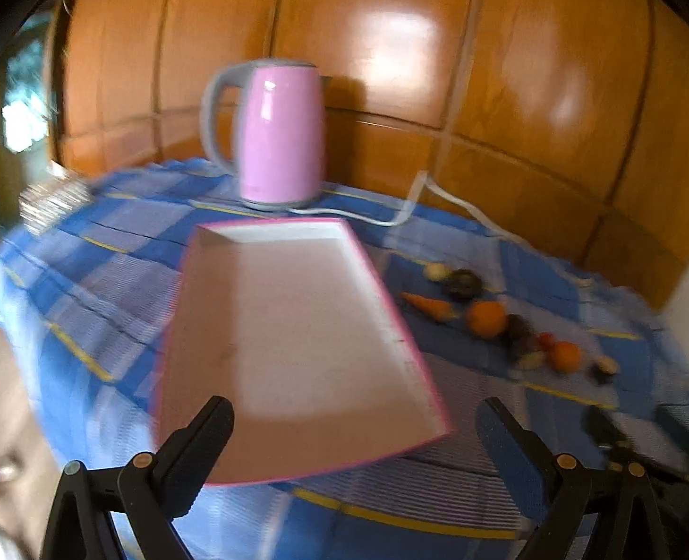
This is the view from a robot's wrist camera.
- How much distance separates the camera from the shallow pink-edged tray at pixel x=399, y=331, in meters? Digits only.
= 0.228
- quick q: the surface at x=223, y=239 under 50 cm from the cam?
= Yep.
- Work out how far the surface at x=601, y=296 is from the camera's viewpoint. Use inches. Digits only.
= 16.6
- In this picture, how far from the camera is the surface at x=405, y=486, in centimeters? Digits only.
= 15.0
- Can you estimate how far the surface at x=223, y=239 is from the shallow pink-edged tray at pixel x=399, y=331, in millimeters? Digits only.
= 246
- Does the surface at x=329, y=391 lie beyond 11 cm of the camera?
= Yep.
